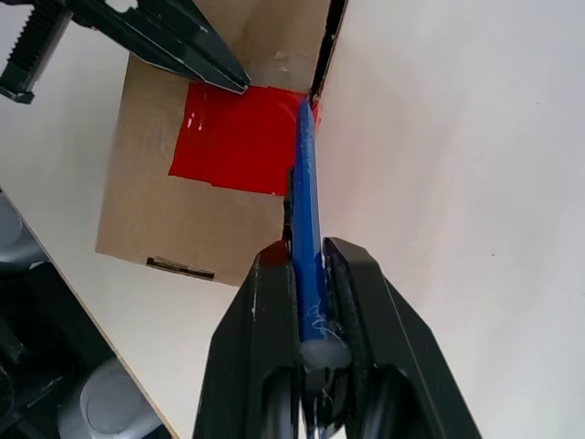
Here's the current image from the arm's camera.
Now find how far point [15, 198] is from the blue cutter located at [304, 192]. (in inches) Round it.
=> approx 10 inches
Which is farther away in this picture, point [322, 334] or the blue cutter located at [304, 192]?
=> The blue cutter located at [304, 192] is deeper.
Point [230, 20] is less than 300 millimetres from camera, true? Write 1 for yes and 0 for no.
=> 1
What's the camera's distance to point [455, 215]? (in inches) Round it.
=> Roughly 9 inches.
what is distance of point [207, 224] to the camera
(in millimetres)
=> It's roughly 142 millimetres from the lens.
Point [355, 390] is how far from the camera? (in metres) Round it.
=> Its depth is about 0.06 metres.
